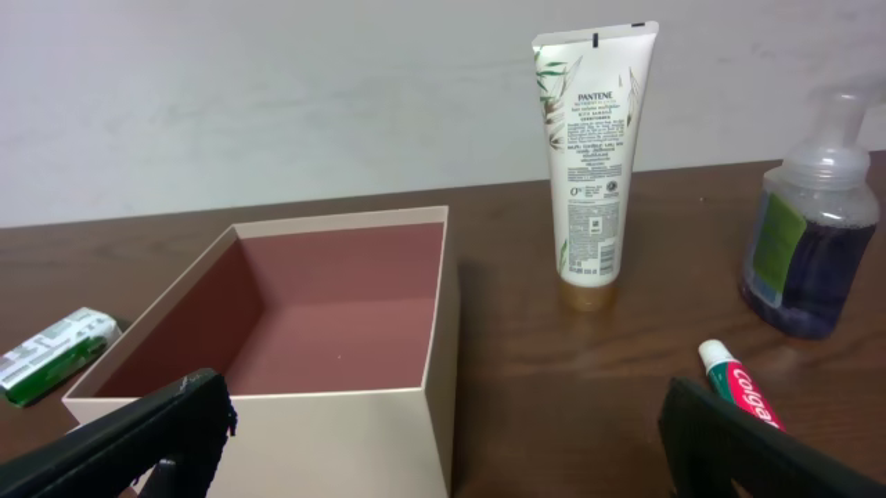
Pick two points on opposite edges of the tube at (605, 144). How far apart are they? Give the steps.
True span ≈ 18.0 cm
Edges: (594, 30), (618, 275)
Apparent span = √((618 - 594)² + (275 - 30)²) = 246 px
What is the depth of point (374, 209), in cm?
60.2
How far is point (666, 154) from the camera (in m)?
0.58
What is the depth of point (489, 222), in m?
0.53
